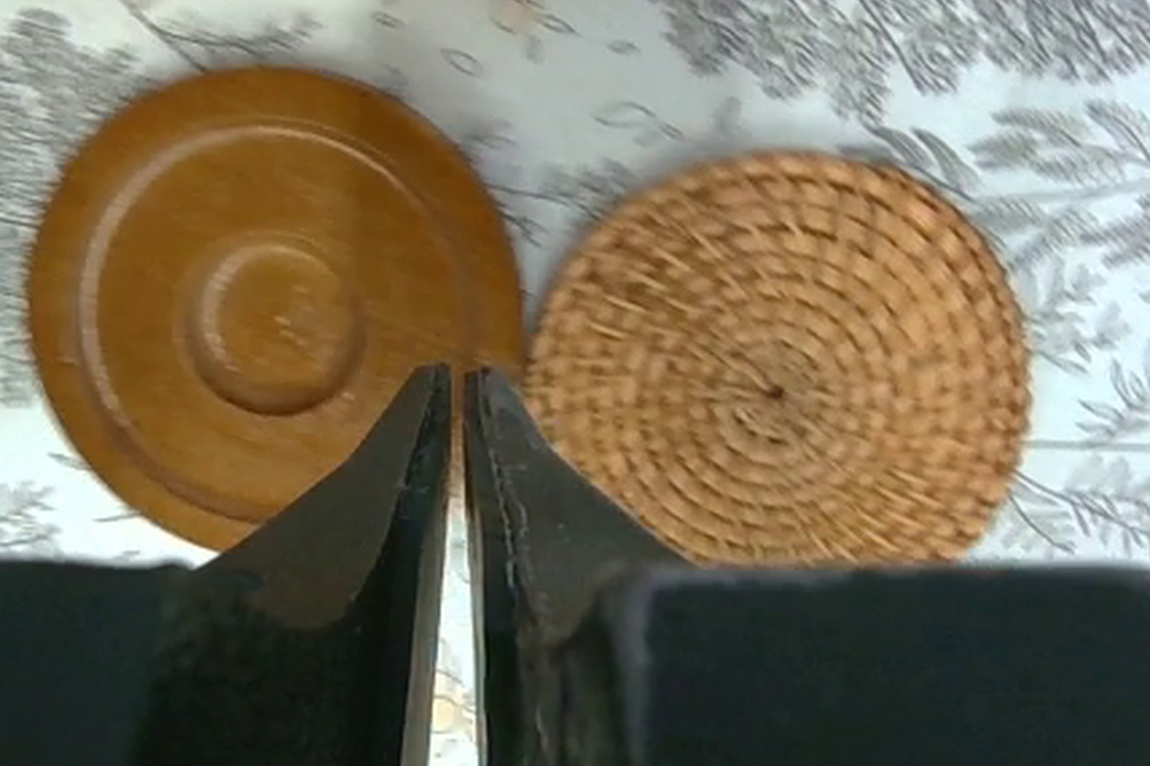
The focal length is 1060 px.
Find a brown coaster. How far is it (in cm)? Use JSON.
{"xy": [777, 356], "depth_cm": 22.3}
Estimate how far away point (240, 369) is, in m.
0.232
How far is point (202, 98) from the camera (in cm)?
21.8
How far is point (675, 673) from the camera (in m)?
0.031
